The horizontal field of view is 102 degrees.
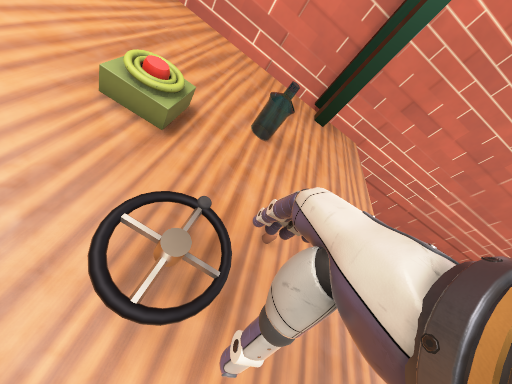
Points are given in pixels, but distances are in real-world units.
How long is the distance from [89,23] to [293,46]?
844 millimetres

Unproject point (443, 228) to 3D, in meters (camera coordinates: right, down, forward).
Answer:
(1.469, 0.286, 1.629)

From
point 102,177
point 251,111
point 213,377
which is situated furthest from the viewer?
point 251,111

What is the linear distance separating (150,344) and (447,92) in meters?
1.49

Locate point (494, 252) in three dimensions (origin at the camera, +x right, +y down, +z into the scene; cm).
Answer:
(193.8, 49.2, 169.0)

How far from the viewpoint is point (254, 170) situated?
563 millimetres

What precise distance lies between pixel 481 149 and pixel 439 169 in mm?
205

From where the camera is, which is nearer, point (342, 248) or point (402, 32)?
point (342, 248)

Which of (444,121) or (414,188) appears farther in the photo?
(414,188)

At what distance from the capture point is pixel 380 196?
1.54m

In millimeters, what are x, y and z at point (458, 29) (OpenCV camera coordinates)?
(851, -683, 874)

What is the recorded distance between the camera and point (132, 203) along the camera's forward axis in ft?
0.84

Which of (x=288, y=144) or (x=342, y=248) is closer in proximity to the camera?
(x=342, y=248)

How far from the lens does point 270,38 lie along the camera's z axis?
3.374ft

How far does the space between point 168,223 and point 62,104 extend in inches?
11.26

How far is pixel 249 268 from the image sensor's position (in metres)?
0.40

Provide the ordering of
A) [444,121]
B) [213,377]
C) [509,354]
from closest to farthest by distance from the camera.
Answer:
[509,354] < [213,377] < [444,121]

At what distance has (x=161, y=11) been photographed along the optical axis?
774 millimetres

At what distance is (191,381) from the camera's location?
264 millimetres

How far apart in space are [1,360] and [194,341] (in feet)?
0.61

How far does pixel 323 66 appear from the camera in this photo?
3.486ft

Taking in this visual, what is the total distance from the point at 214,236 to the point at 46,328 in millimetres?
232

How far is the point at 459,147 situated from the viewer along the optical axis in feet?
3.92
